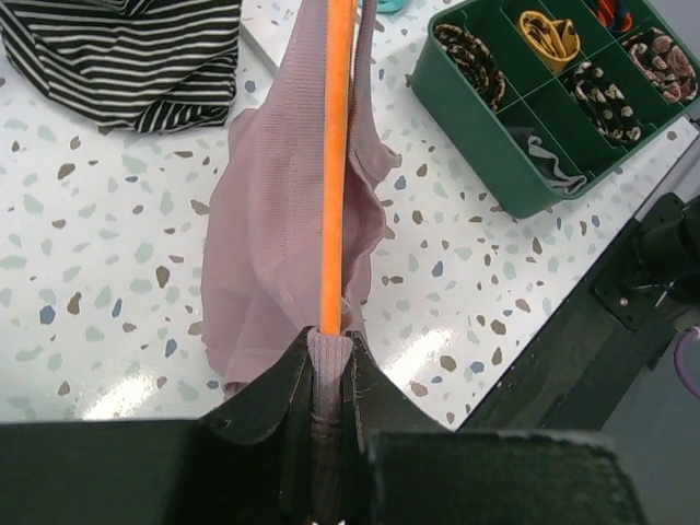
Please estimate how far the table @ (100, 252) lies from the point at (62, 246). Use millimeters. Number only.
31
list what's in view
mauve cloth, black and white striped cloth, green divided box, rolled fabrics, speckled table, gripper
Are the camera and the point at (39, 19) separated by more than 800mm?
no
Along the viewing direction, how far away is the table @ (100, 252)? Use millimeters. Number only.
379
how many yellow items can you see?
just one
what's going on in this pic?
A gripper with an orange strip is over a mauve cloth on a speckled table, with a striped cloth and a green divided box of rolled fabrics nearby.
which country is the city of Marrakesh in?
Marrakesh is in Morocco.
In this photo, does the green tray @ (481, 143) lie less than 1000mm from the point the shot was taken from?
yes
